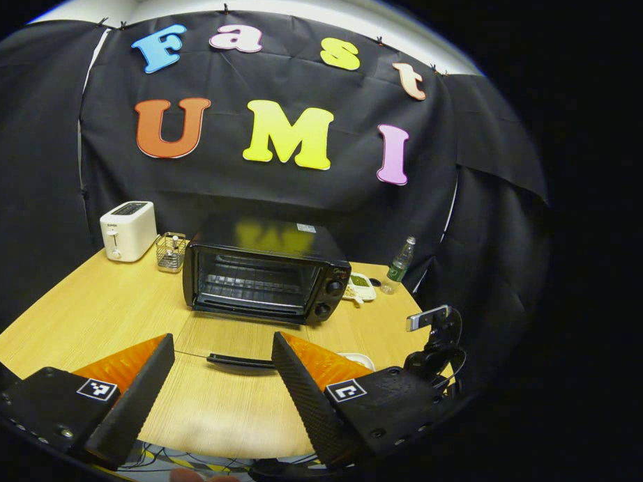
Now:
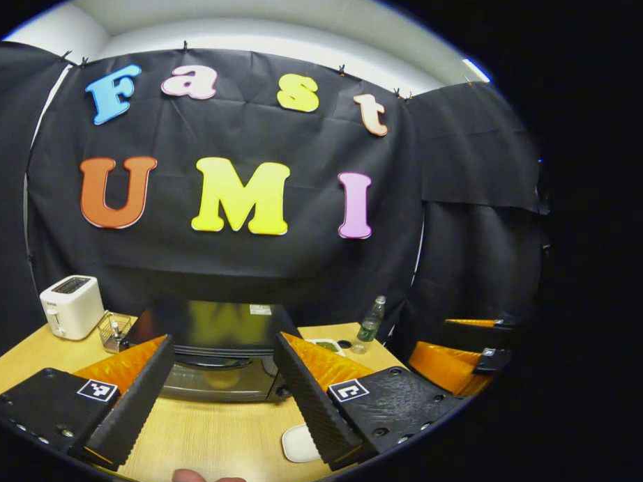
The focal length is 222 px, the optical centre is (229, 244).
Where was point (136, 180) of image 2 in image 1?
[191, 117]
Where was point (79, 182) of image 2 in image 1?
[134, 121]
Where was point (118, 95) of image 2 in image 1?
[166, 48]
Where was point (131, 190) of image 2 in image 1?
[186, 125]
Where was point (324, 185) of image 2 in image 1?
[365, 133]
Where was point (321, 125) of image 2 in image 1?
[362, 82]
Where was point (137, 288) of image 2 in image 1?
[189, 211]
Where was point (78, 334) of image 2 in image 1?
[133, 255]
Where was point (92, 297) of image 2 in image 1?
[148, 219]
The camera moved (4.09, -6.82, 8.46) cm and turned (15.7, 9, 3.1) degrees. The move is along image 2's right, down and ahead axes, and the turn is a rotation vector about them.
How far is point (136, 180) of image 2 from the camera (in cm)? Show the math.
In image 1: (191, 117)
Lens distortion: too large to triangulate
Depth ~ 69.2 cm
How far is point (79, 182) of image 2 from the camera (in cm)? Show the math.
In image 1: (134, 121)
Lens distortion: too large to triangulate
Depth ~ 66.5 cm
